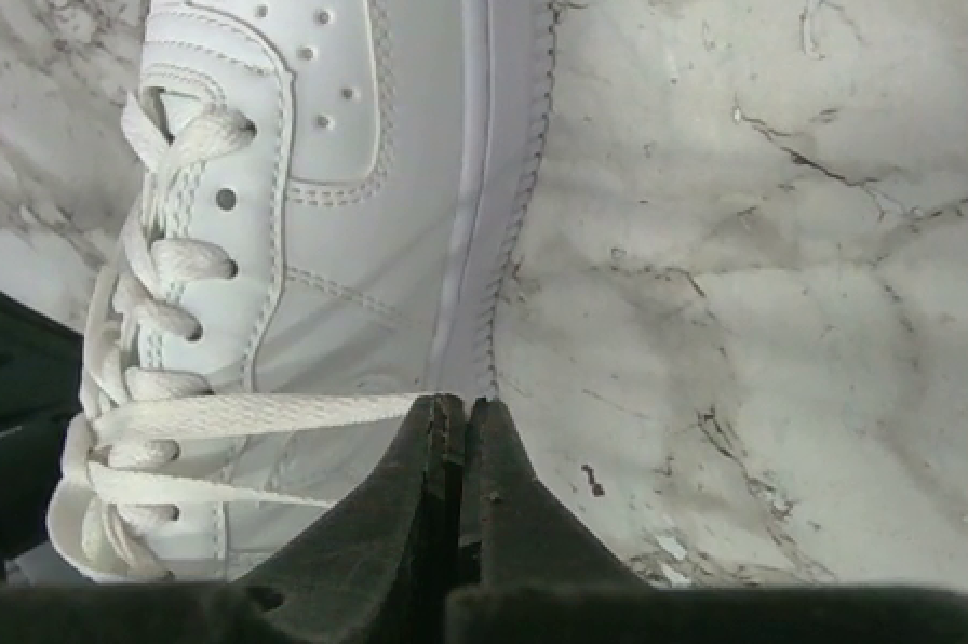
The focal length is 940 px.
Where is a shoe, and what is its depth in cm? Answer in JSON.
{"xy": [335, 111], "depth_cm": 17.3}
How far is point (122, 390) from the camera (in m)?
0.20
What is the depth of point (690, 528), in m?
0.23
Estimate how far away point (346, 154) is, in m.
0.18
